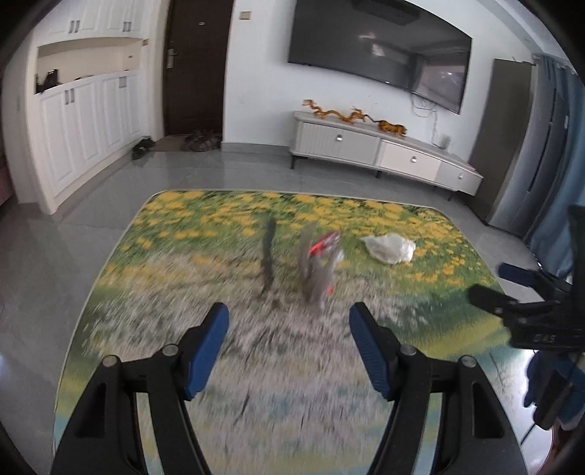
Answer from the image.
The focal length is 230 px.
distance from camera to the spot at (279, 354) (cm): 17.1
shallower of the spot at (125, 334) and the spot at (154, 310): spot at (125, 334)
the spot at (416, 272) vs the spot at (220, 78) farther: spot at (220, 78)
line length the spot at (125, 334) to the spot at (220, 78) (cm): 252.2
